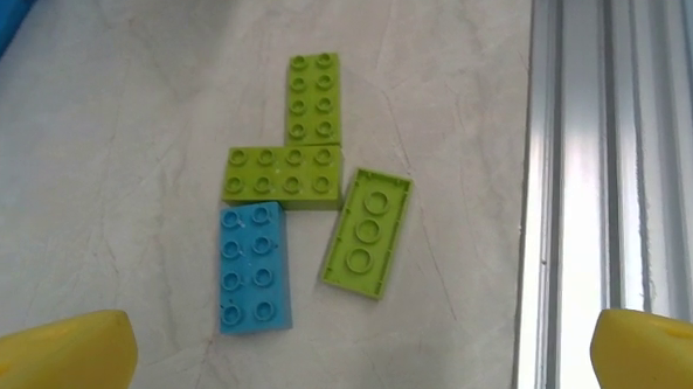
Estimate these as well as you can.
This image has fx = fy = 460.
<question>To make the tilted green brick at (366, 231)'s bounding box enclose the light blue brick at (255, 266) as well, do you extend it on the left or right side?
Options: left | right</question>
<answer>left</answer>
<question>If the robot clears objects from left to right in the image, which does it pick first, the light blue brick at (255, 266) or the tilted green brick at (366, 231)?
Options: the light blue brick | the tilted green brick</question>
<answer>the light blue brick</answer>
